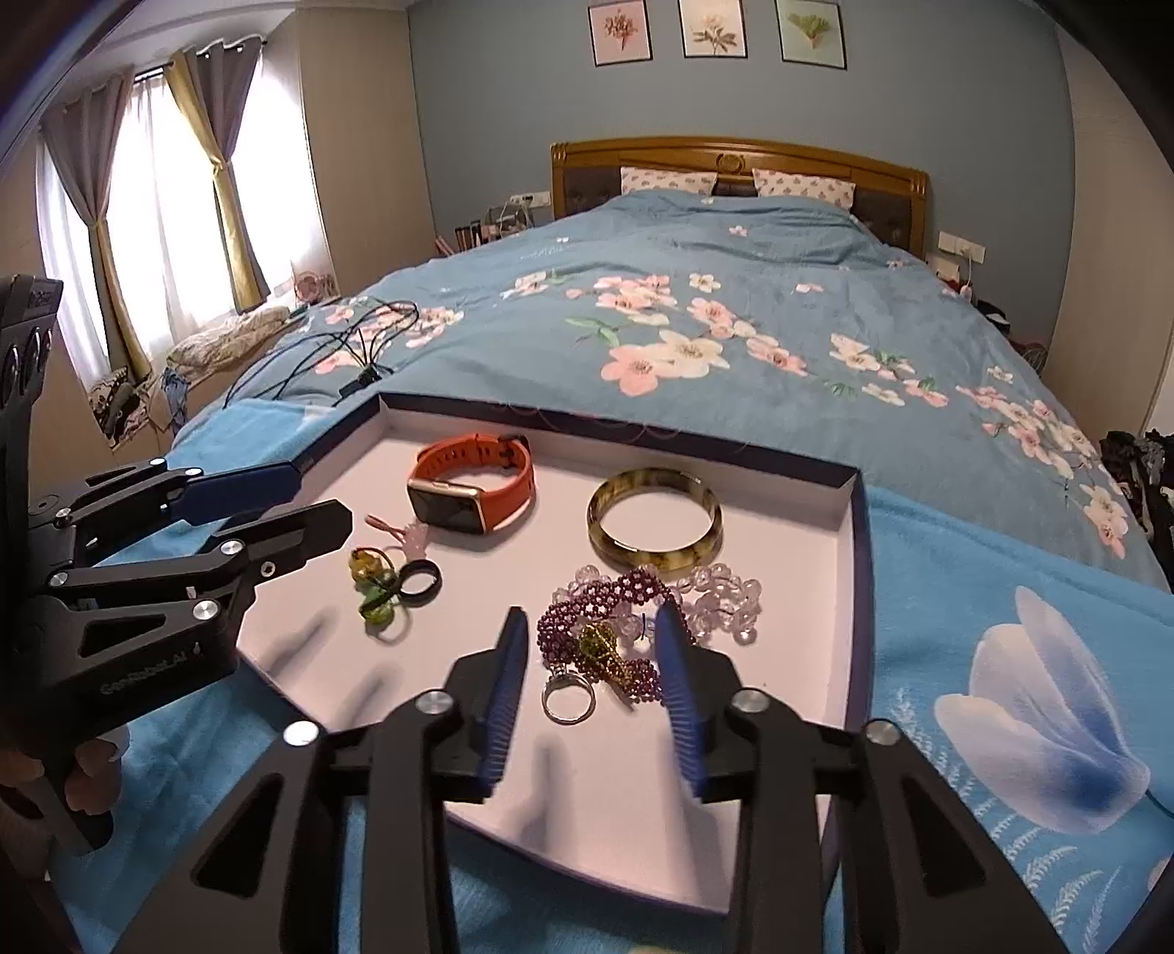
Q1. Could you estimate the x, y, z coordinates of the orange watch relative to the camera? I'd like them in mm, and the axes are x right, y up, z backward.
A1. (-56, 0, -202)

